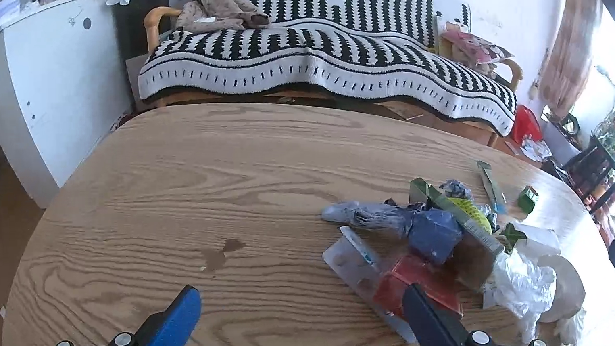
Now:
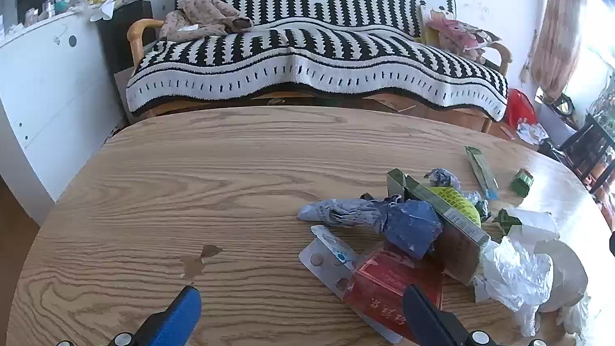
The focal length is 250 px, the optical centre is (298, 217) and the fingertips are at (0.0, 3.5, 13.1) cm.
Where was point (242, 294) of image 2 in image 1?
[264, 290]
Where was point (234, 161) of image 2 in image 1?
[254, 157]
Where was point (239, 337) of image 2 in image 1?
[260, 333]
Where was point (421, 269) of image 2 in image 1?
[440, 274]
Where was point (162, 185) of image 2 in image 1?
[179, 175]
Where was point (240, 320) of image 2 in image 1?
[262, 316]
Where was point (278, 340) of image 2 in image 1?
[300, 336]
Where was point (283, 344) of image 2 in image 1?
[305, 341]
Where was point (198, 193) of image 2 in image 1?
[217, 186]
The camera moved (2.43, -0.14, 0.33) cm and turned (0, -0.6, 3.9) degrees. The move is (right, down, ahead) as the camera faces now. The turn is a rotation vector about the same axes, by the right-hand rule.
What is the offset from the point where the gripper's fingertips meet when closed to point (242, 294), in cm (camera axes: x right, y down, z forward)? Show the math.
In image 1: (264, 290)
Lens distortion: too large to triangulate
Depth by eye: about 18.9 cm
Right of the camera: about -4.5 cm
Down from the camera: about 6.1 cm
Offset = (right, down, depth) - fingertips = (-4.5, 6.1, 18.9) - (0.0, 3.5, 13.1) = (-4.5, 2.6, 5.8) cm
Is that point where the fingertips would close? no
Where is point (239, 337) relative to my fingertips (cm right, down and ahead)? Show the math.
In image 1: (260, 333)
Lens distortion: too large to triangulate
Depth by eye: about 16.6 cm
Right of the camera: about -4.4 cm
Down from the camera: about 8.9 cm
Offset = (right, down, depth) - fingertips = (-4.4, 8.9, 16.6) - (0.0, 3.5, 13.1) = (-4.4, 5.4, 3.5) cm
Is that point where the fingertips would close? no
